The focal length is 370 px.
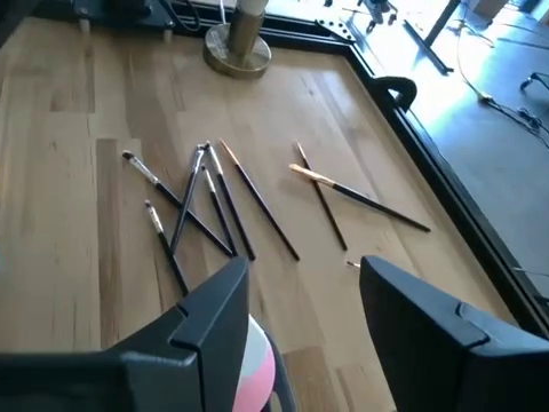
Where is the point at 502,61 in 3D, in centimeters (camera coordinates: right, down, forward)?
(206.1, -130.7, 330.8)

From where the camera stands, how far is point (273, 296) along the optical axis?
33.2 centimetres

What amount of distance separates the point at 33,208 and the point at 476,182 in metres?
2.199

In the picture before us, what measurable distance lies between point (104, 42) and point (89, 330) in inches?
15.00

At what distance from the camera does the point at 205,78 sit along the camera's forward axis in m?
0.499

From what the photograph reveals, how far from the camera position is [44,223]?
311 millimetres

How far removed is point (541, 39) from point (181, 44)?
4.820 metres

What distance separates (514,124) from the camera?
2.644 meters

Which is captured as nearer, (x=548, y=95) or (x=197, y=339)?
(x=197, y=339)

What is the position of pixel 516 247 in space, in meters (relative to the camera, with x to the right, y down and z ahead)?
(1.200, 0.207, 1.819)

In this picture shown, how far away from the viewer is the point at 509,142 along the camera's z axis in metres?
2.457

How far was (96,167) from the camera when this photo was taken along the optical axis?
1.184 ft

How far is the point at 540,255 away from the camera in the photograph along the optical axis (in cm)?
182.9

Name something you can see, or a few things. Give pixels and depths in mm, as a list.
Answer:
- pink squeeze bottle (255, 369): 128 mm

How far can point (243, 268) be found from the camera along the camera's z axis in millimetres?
95

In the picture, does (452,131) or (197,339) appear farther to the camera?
(452,131)

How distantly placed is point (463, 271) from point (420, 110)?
7.193 feet

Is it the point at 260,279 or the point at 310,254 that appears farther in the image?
the point at 310,254
